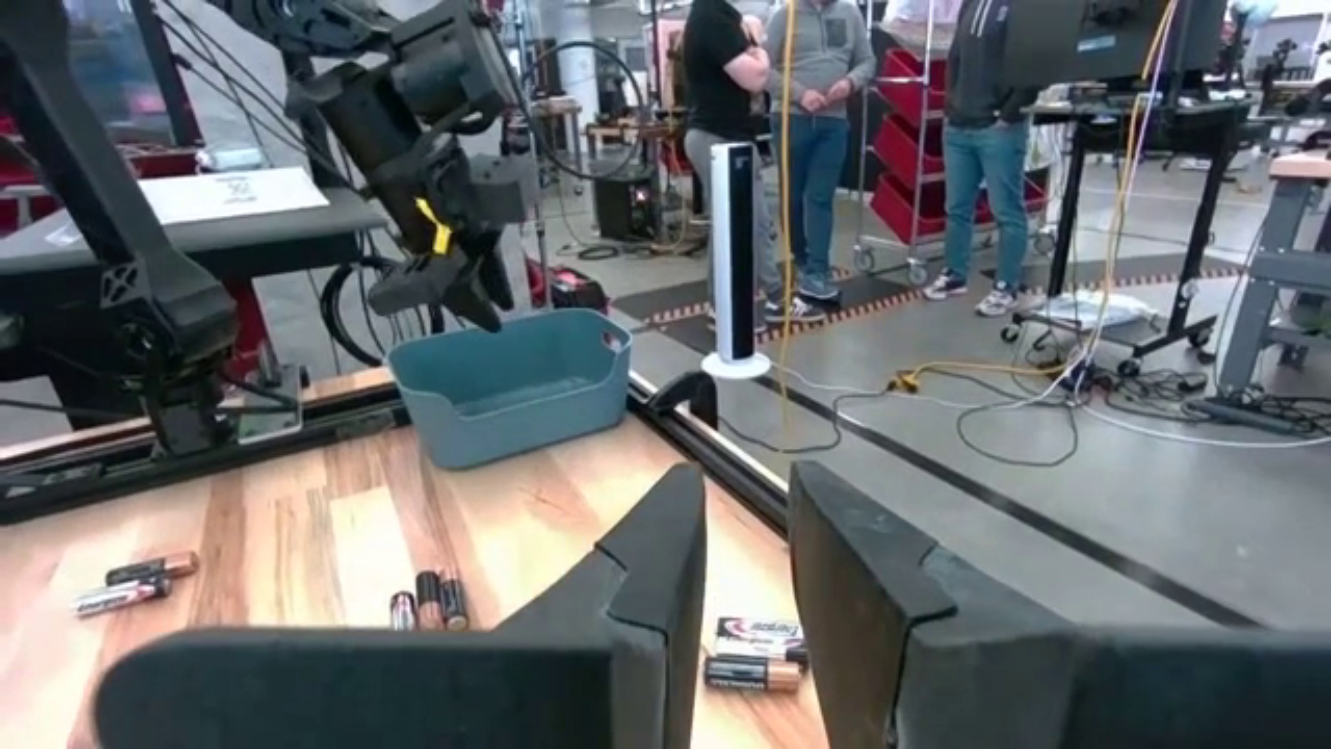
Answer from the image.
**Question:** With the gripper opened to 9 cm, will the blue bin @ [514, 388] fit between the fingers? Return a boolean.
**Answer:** false

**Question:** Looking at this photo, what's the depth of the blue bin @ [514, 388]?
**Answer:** 68.6 cm

